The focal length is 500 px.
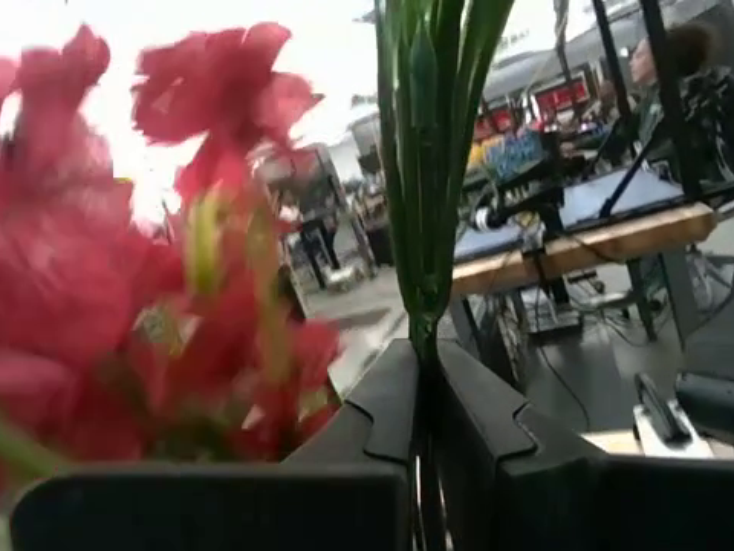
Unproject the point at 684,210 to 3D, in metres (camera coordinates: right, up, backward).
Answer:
(0.772, 0.158, -1.177)

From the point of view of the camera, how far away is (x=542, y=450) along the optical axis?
60 mm

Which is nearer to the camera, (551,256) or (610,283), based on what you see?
(551,256)

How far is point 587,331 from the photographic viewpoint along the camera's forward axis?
2.319m

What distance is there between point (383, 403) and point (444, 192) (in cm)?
4.4

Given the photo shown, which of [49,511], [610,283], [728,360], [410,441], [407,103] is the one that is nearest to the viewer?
[49,511]

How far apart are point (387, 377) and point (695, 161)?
1.458 m

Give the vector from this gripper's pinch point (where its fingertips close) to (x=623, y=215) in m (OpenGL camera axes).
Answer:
(0.674, 0.182, -1.196)

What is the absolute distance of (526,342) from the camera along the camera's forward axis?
2.319 m

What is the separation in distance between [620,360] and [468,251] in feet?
3.115

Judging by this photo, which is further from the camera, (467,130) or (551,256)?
(551,256)

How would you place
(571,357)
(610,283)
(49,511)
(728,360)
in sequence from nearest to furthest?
(49,511) → (728,360) → (571,357) → (610,283)

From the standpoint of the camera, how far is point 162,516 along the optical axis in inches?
1.35

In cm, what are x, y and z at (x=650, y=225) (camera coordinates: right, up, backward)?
(68.4, 12.0, -117.0)

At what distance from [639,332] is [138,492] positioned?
8.020 feet

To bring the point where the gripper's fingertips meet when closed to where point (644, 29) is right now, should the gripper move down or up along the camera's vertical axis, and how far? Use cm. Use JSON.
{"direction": "up", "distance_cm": 63.4}

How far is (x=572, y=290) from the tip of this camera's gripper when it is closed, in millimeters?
2704

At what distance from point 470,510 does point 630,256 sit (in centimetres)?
128.9

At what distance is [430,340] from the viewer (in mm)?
100

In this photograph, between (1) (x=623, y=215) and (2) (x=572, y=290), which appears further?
(2) (x=572, y=290)

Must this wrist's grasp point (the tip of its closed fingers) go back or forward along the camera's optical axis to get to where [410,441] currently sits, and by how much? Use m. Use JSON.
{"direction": "back", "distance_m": 0.045}

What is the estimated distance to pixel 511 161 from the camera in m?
1.650

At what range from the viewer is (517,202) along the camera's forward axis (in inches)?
62.75

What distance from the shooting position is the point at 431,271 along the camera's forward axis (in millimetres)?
98

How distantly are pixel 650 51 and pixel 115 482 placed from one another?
4.933 feet

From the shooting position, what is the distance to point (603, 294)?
240.2 centimetres

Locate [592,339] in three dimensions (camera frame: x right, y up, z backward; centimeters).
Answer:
(103.8, -29.2, -224.2)
